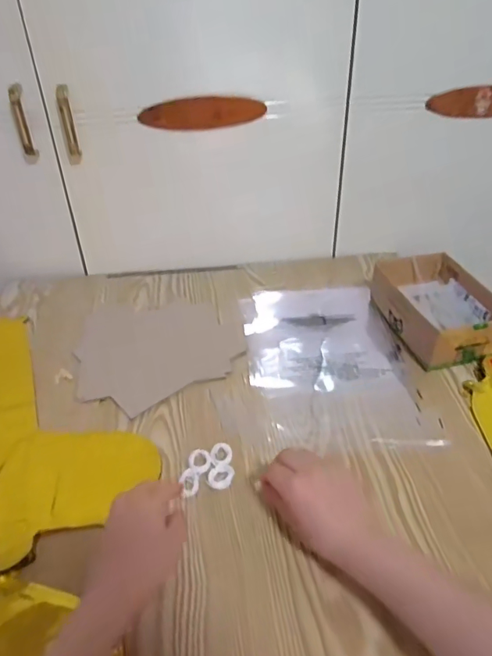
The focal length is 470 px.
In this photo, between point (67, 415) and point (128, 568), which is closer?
point (128, 568)

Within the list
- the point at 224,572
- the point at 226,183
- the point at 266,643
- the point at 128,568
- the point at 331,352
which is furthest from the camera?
the point at 226,183

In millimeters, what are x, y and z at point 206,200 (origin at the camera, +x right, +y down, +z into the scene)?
(-69, -224, 796)

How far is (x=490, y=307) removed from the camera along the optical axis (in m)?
0.677

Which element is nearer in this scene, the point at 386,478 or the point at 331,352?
the point at 386,478

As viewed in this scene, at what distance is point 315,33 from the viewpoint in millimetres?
650

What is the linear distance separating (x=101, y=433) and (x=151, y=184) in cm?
41.1

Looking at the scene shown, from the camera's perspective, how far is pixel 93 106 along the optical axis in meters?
0.681

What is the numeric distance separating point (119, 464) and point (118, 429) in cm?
5.2

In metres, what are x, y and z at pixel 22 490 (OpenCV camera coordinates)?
(-0.235, 0.167, 0.513)

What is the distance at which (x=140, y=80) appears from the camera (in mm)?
674

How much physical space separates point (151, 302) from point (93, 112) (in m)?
0.308

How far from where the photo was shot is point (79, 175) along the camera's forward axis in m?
0.742

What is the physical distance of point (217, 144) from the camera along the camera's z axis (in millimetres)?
747

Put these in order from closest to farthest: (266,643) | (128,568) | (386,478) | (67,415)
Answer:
(128,568) → (266,643) → (386,478) → (67,415)

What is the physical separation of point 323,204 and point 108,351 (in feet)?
1.474

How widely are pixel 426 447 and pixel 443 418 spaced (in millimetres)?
52

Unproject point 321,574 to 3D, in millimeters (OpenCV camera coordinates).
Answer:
(69, 222, 451)

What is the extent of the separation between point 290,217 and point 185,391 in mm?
386

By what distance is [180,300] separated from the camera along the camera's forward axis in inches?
31.02

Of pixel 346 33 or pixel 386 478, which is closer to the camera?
pixel 386 478

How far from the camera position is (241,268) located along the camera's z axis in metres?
0.856

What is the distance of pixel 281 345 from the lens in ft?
2.246
